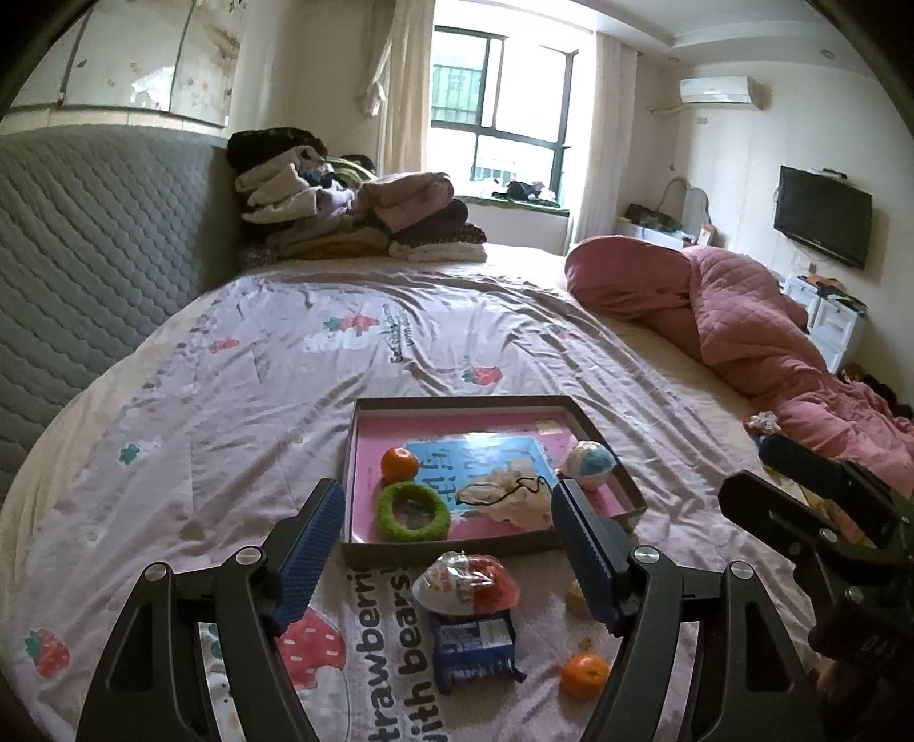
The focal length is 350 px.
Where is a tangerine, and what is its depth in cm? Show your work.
Position in the image: (400, 464)
Edges: (380, 468), (418, 461)
Size in the image = sqrt((418 - 380)**2 + (468 - 461)**2) = 39 px
Actual size ~ 4.1 cm
Distance = focal length * actual size / size in the image = 350 * 4.1 / 39 = 36.8 cm
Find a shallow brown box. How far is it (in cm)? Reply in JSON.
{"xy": [457, 403], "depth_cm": 47.8}
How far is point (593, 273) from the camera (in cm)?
92.9
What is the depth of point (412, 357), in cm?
60.6
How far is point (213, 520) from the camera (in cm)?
28.2
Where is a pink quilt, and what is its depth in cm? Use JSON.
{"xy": [743, 320], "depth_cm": 60.2}
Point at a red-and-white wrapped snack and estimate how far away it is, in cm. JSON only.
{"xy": [466, 583], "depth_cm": 22.5}
